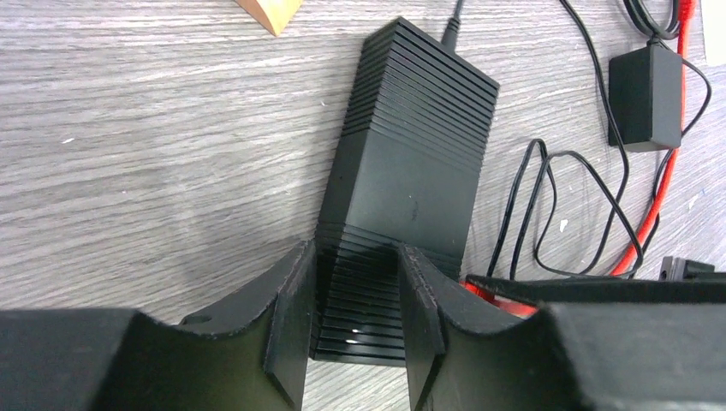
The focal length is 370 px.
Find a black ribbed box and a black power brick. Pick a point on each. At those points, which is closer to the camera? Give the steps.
Black ribbed box: pixel (409, 154), depth ~ 15.2 cm
Black power brick: pixel (646, 70), depth ~ 26.5 cm
Depths: 15.2 < 26.5
Closer to the camera: black ribbed box
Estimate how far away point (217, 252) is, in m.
0.139
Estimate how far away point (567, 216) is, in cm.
25.9
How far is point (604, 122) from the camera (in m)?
0.286
